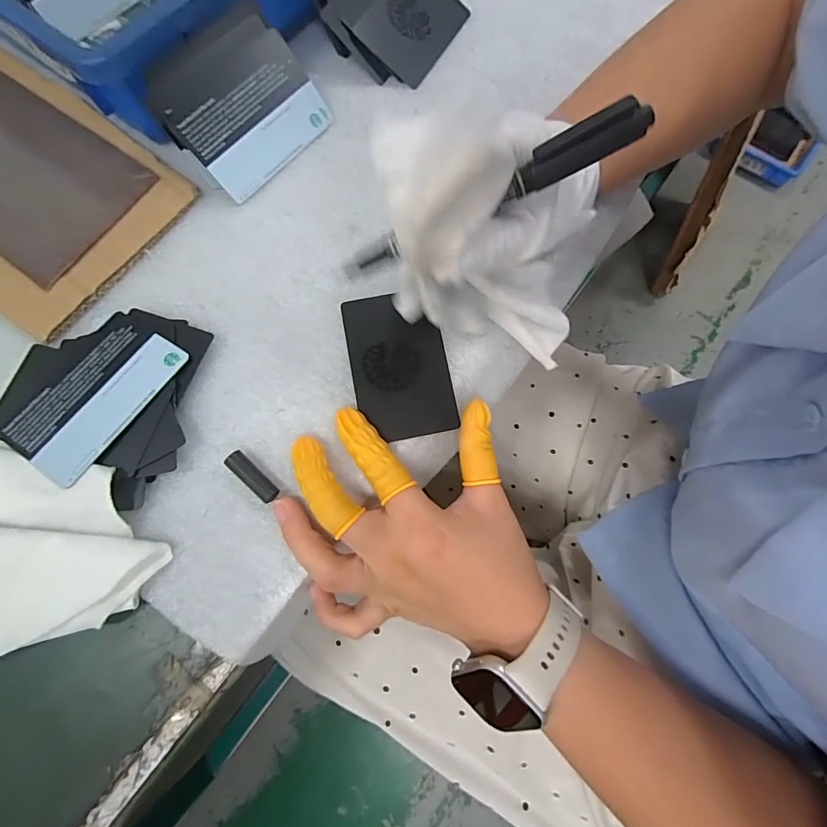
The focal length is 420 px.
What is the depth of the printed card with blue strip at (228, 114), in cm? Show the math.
Endpoints: (187, 39), (290, 162)
Actual size: about 9.9 cm
Size in pixels = sqrt((290 - 187)^2 + (162 - 39)^2) = 160 px
Depth = focal length * actual size / size in pixels = 420 * 9.9 / 160 = 26.0 cm
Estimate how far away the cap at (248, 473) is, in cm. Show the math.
Endpoints: (229, 454), (275, 499)
Actual size: about 3.2 cm
Size in pixels = sqrt((275 - 229)^2 + (499 - 454)^2) = 64 px
Depth = focal length * actual size / size in pixels = 420 * 3.2 / 64 = 21.0 cm
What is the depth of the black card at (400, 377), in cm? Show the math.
Endpoints: (385, 294), (413, 438)
Actual size: about 8.2 cm
Size in pixels = sqrt((413 - 385)^2 + (438 - 294)^2) = 147 px
Depth = focal length * actual size / size in pixels = 420 * 8.2 / 147 = 23.4 cm
